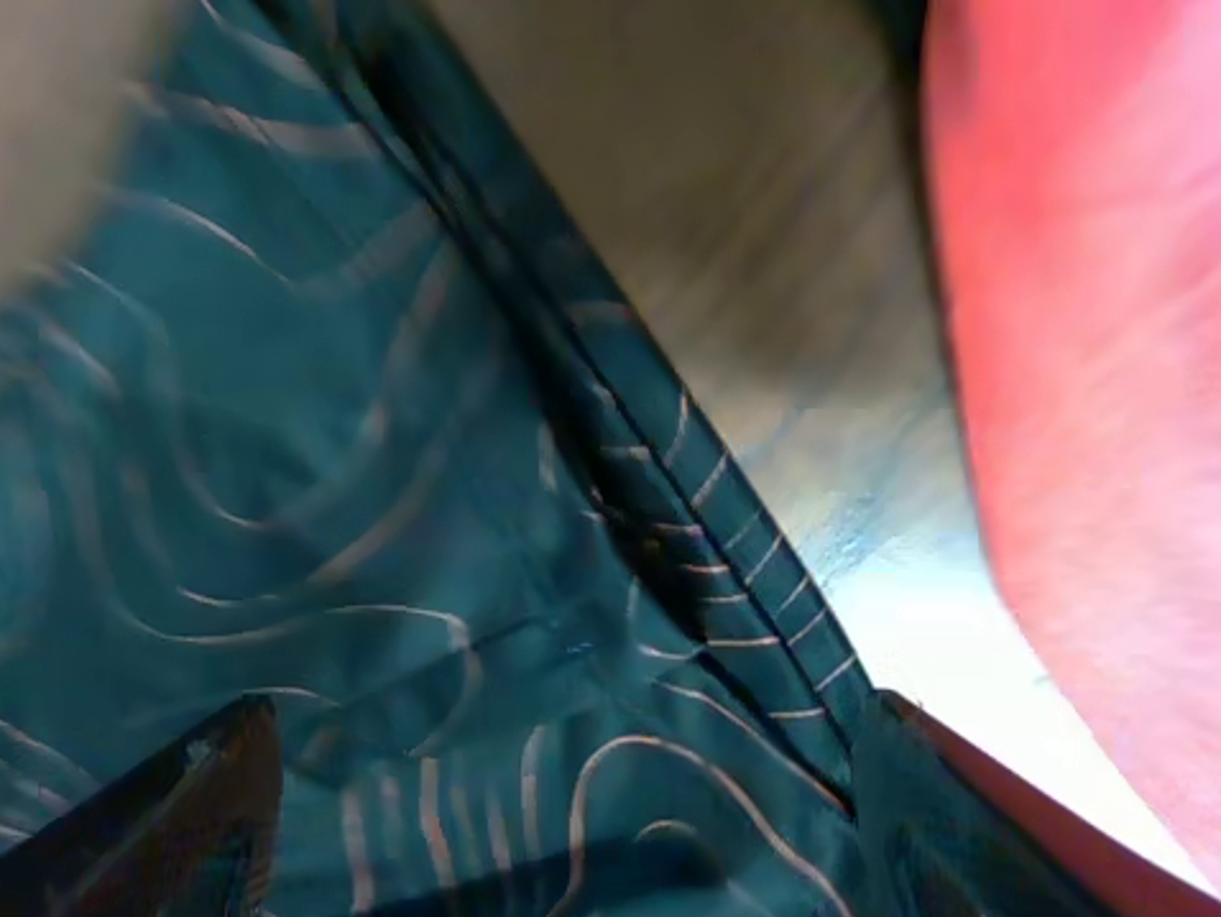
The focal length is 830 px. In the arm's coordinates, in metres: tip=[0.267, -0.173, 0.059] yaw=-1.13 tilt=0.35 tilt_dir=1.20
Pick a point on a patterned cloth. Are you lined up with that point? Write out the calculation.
Patterned cloth: pixel (310, 463)
Spot straight below the gripper: (652, 570)
Error right in the picture ≈ -0.075 m
Error up in the picture ≈ 0.018 m
Picture right, in the arm's axes = (cos(yaw), sin(yaw)) = (cos(-1.13), sin(-1.13)) = (0.427, -0.904)
Picture up, in the arm's axes = (-sin(yaw), cos(yaw)) = (0.904, 0.427)
Move = error right * picture right + error up * picture up = -0.075 * (0.427, -0.904) + 0.018 * (0.904, 0.427) = (-0.016, 0.075) m
Target = tip + move = (0.267, -0.173) + (-0.016, 0.075) = (0.251, -0.098) m
Length of the move = sqrt((-0.016)^2 + 0.075^2) = 0.077 m
Lined up (within 0.02 m)? 0.077 >= 0.02, so no
